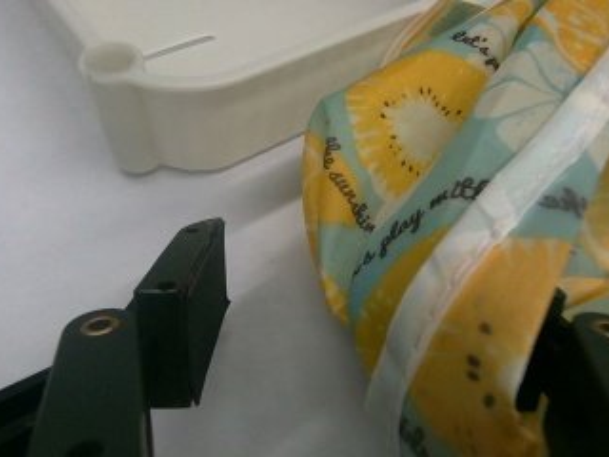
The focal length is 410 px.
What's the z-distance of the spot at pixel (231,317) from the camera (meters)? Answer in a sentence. The spot at pixel (231,317) sits about 0.108 meters away.
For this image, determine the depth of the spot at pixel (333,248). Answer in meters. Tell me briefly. 0.092 meters.
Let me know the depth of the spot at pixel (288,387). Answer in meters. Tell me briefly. Estimated at 0.100 meters.
